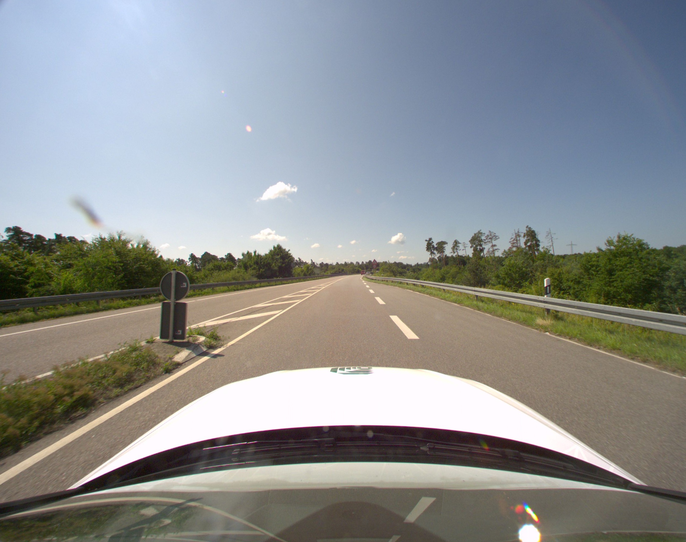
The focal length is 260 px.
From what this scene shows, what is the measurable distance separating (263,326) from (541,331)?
7.15 meters

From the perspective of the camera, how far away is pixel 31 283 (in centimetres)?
1224

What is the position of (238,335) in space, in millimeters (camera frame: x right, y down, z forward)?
(-2635, 1572, 6211)

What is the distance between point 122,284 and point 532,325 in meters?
20.1

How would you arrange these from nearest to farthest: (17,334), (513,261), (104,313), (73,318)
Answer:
(17,334), (73,318), (104,313), (513,261)

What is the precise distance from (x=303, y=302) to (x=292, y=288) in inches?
412

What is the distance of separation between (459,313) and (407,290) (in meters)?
10.6

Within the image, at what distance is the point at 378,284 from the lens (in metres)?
27.8

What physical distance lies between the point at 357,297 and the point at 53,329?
37.5 feet

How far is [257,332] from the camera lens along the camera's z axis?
21.0ft

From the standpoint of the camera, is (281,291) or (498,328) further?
(281,291)

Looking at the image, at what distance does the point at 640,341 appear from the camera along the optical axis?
15.3 feet

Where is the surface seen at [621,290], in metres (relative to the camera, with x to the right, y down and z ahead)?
(24.55, 1.88, 23.02)

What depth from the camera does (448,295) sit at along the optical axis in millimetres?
13304

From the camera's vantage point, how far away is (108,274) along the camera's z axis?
13.2 m

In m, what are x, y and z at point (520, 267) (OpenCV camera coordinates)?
(24.95, -0.34, 37.13)

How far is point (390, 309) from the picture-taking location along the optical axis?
9932 mm

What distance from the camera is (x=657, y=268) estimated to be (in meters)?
21.4

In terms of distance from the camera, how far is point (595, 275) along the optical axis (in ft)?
89.8

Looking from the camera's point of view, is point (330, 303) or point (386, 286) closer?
point (330, 303)

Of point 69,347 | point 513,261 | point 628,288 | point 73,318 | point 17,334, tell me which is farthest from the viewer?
point 513,261

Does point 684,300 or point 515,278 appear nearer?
point 684,300

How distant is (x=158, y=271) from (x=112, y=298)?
12050 millimetres
